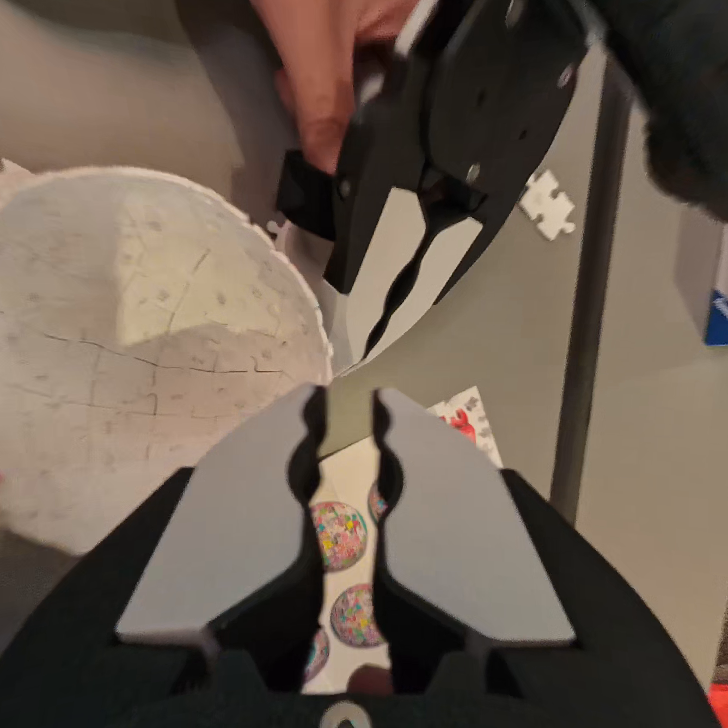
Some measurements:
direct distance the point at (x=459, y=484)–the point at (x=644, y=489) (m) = 0.297
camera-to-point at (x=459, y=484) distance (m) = 0.088
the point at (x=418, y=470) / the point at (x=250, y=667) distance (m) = 0.051
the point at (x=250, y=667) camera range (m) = 0.052
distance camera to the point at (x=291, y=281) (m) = 0.168
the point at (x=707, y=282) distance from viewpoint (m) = 0.318
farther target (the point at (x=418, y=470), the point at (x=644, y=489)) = point at (x=644, y=489)
